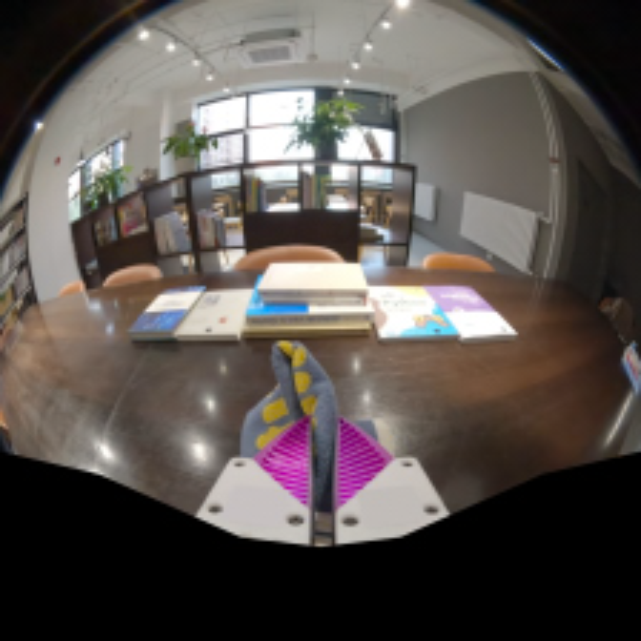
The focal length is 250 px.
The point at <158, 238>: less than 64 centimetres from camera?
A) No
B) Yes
A) No
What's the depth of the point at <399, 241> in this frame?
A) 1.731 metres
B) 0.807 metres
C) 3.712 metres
A) 1.731 metres
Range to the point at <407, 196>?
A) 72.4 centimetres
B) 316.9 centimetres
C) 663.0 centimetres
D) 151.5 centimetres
D) 151.5 centimetres
